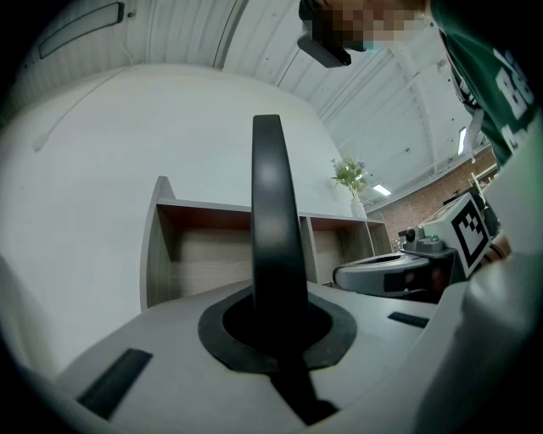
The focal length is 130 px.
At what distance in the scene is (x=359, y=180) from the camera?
0.50 metres

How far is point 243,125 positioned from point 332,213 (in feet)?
2.02

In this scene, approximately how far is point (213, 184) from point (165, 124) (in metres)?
0.38

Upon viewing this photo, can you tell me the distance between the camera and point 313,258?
0.27m

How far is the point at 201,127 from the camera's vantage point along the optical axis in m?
0.44

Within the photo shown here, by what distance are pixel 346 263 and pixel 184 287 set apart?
1.941 ft

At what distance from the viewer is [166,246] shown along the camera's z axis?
22.0 centimetres

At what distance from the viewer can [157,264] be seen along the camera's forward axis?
17.3 centimetres

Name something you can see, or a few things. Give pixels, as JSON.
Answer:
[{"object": "white wall", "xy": [127, 136]}]

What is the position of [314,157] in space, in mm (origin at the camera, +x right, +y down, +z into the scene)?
(255, -356, 716)

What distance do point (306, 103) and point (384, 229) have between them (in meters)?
1.60

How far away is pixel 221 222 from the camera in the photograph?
0.28 m

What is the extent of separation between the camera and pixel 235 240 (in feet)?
1.13

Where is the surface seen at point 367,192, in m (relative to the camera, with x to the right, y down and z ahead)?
(3.500, -0.843, 4.030)

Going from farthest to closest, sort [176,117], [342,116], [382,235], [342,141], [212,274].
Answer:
[342,141]
[342,116]
[382,235]
[176,117]
[212,274]

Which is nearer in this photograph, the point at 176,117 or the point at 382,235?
the point at 176,117

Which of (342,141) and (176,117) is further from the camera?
(342,141)

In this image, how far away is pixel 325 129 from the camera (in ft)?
3.51
